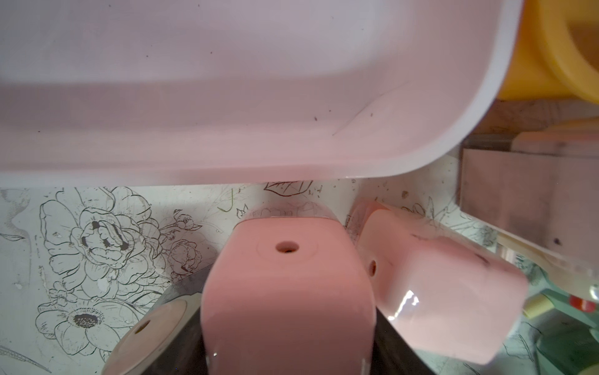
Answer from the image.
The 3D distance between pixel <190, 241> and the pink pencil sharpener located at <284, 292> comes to 14.3 cm.
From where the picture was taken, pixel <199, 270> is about 18.1 cm away.
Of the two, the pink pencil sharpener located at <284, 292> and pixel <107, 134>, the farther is pixel <107, 134>.
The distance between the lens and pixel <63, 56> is 14.7 cm.
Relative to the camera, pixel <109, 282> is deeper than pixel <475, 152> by 4.6 cm.
